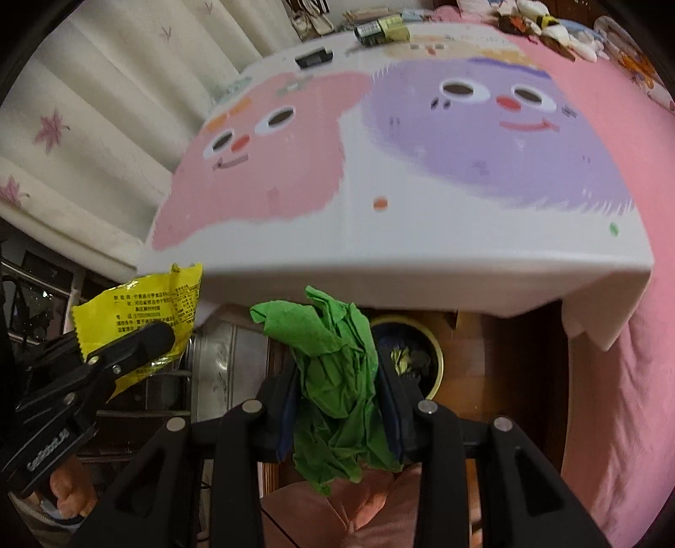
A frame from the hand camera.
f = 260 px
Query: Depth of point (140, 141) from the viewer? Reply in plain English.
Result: 0.295 m, roughly.
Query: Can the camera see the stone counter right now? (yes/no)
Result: no
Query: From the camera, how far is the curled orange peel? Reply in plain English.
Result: I can't find the curled orange peel in this picture.
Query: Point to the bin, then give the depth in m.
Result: (437, 358), 0.527 m
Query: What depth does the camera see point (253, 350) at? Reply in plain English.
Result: Around 0.760 m.
